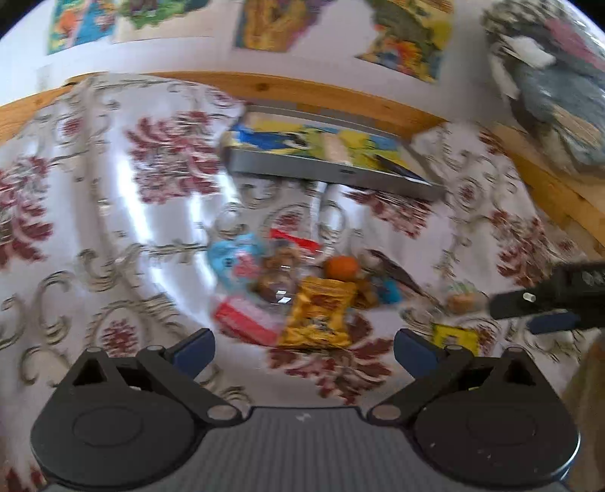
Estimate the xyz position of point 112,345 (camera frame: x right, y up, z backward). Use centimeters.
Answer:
(-16.4, -7.0, -19.0)

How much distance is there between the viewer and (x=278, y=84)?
1.694 ft

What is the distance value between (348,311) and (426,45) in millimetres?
725

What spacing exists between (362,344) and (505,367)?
7.57 inches

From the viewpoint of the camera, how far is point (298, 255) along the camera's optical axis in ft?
1.015

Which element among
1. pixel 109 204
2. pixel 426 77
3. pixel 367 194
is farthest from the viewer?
pixel 426 77

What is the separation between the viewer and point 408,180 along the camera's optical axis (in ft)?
1.364

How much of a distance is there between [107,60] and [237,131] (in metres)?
0.479

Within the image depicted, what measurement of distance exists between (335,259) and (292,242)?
5.7 cm

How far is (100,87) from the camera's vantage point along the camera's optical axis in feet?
0.965

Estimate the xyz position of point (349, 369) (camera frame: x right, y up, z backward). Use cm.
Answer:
(3.6, -8.6, -21.2)

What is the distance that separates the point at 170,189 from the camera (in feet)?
1.045

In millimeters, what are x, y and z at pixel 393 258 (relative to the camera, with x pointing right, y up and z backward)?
(123, 6, -380)

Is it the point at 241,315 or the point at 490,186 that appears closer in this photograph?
the point at 241,315

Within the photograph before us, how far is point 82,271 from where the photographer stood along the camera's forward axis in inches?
8.56

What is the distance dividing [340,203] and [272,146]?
0.184 metres

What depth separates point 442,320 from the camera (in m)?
0.302

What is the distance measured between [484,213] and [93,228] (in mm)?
574

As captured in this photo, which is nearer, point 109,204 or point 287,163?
point 109,204

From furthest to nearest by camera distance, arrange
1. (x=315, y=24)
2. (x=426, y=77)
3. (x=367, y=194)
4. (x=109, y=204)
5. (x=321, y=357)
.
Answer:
(x=426, y=77)
(x=315, y=24)
(x=367, y=194)
(x=109, y=204)
(x=321, y=357)

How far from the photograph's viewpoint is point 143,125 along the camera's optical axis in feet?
1.064

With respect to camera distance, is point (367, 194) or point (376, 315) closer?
point (376, 315)

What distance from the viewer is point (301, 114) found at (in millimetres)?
563
